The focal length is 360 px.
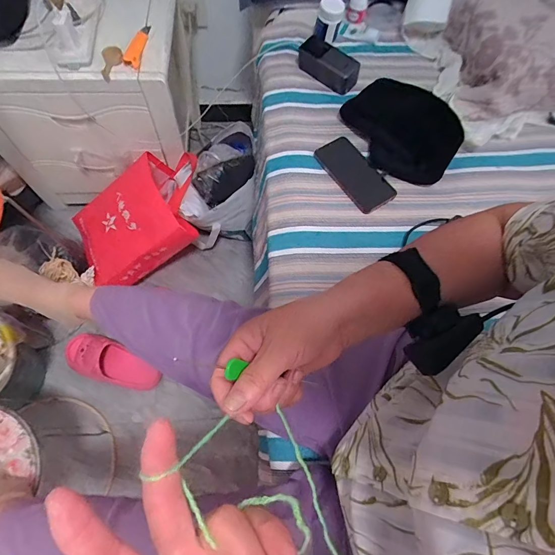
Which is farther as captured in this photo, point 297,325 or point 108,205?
point 108,205

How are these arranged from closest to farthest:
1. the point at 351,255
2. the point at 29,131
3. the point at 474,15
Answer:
the point at 351,255 < the point at 474,15 < the point at 29,131

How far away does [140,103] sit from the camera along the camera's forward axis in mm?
881

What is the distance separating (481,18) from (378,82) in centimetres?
37.5

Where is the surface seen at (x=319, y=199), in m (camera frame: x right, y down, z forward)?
(0.077, -0.145, 0.659)

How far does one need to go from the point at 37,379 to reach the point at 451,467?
3.465 feet

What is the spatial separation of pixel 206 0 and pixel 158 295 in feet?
3.295

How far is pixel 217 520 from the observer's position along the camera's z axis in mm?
182

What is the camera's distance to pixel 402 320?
0.315 m

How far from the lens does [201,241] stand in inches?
46.48

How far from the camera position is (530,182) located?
761mm

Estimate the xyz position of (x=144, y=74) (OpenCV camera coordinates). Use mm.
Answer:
(-311, -475, 832)

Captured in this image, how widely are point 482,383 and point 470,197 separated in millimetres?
586

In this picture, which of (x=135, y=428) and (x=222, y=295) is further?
(x=222, y=295)

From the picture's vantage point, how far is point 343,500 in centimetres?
36.7

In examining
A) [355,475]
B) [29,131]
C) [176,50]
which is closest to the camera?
[355,475]

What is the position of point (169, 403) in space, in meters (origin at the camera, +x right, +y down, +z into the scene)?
(-0.303, 0.354, 0.996)

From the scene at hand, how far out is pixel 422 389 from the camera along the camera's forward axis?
1.204ft

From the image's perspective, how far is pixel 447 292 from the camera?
1.126ft

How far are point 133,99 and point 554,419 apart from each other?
99.0 centimetres

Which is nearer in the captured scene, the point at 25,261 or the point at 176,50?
the point at 25,261

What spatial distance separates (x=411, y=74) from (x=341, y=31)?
222 millimetres

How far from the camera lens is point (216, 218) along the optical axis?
1.019 m
